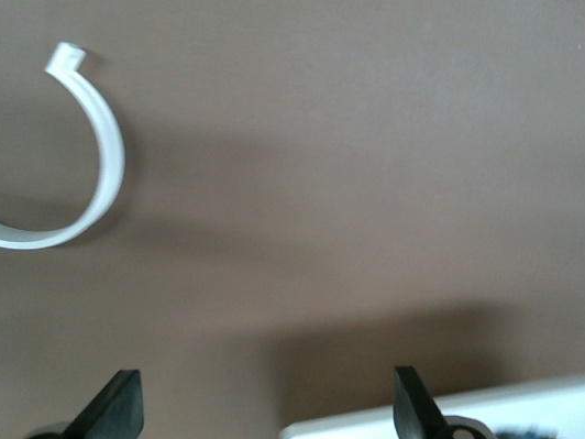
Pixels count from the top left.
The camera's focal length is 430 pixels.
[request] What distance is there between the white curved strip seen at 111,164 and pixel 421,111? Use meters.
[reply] The distance is about 0.261 m.
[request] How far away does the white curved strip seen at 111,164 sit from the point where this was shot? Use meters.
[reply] That's 0.346 m.
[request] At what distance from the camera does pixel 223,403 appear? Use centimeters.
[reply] Its depth is about 42.8 cm.
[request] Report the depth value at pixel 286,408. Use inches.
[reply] It's roughly 17.1 in from the lens.
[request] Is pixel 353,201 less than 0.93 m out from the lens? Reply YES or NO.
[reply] YES.
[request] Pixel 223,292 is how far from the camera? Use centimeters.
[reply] Estimated at 39.5 cm.
